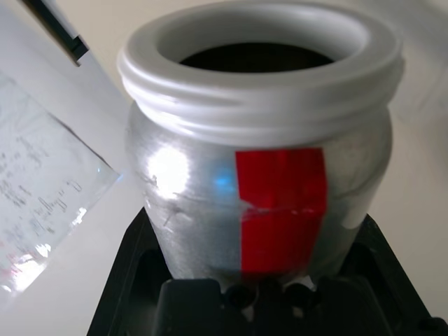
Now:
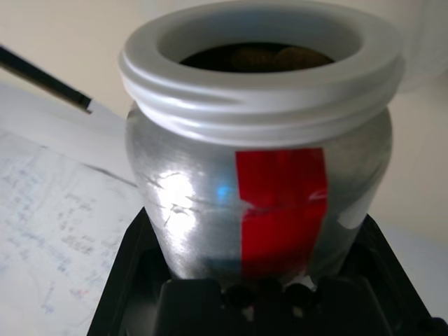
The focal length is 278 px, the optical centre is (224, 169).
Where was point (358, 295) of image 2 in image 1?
on the gripper
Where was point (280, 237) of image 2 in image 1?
on the gripper
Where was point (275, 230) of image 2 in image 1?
on the gripper
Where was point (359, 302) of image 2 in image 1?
on the gripper
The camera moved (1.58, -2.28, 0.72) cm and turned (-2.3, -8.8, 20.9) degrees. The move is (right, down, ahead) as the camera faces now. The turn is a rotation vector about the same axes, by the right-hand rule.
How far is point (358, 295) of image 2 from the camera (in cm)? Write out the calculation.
In image 1: it moves with the camera, so can't triangulate
Depth by eye ≈ 6.0 cm
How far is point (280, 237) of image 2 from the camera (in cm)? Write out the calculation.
In image 1: it moves with the camera, so can't triangulate
Depth by eye ≈ 6.1 cm
